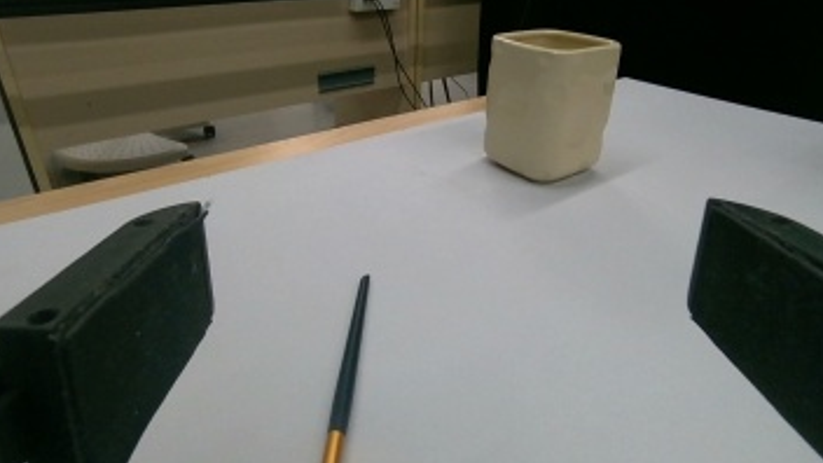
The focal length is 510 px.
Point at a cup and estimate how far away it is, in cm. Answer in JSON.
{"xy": [555, 66], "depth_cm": 36.4}
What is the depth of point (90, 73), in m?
1.226
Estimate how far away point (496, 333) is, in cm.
25.8
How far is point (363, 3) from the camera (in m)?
1.536
